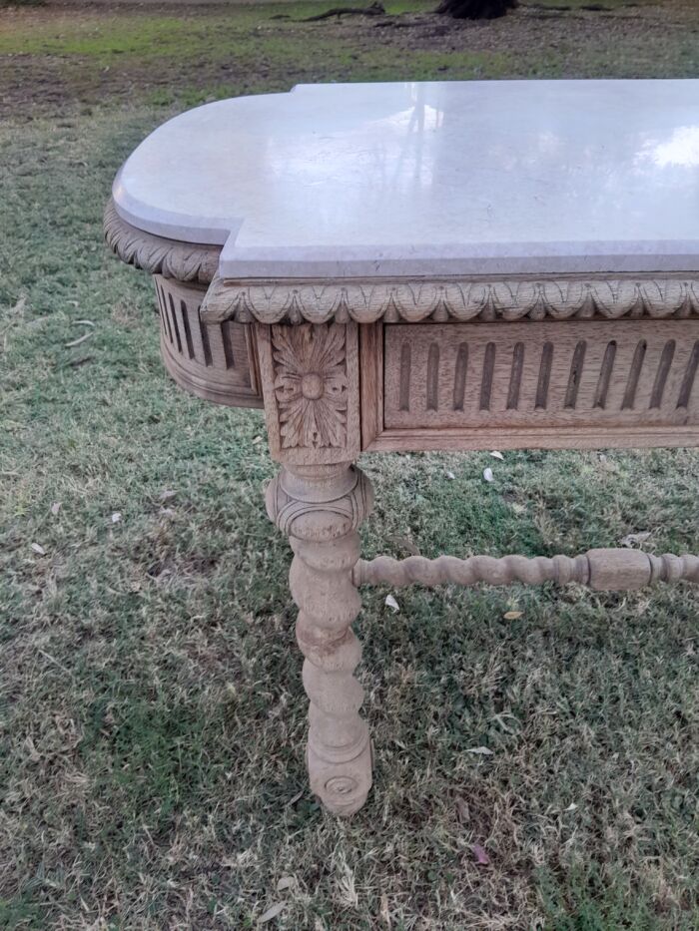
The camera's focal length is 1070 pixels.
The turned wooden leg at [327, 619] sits 1.384 metres from the camera.
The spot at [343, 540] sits 1.336 metres from the camera.
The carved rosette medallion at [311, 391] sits 1.181 metres from the camera.
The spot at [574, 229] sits 1.110 metres from the camera.
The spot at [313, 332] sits 1.139 metres from the camera.
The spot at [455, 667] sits 1.783 metres from the camera.
